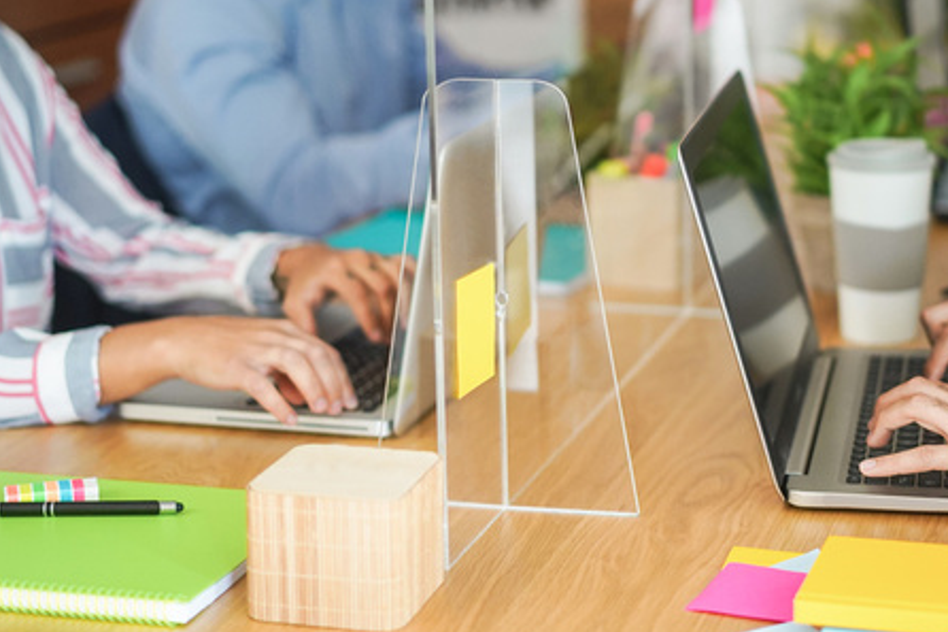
**Question:** What is the Euclidean distance between the disposable coffee cup located at x=881, y=235 and the pen located at x=81, y=509?
a: 2.2 feet
b: 1.1 feet
**Answer:** a

**Question:** What is the Euclidean distance between point x=496, y=290 and the yellow notebook located at x=936, y=590?
a: 0.8 feet
b: 1.7 feet
c: 1.1 feet
**Answer:** c

**Question:** What is the Euclidean distance between point x=732, y=56 and the laptop located at x=836, y=381?
a: 6.0 feet
b: 0.7 feet
c: 1.5 feet
d: 2.9 feet
**Answer:** c

**Question:** What is the Euclidean distance between point x=383, y=484 and point x=281, y=386?
a: 0.5 feet
b: 0.1 feet
c: 1.0 feet
d: 0.2 feet
**Answer:** c

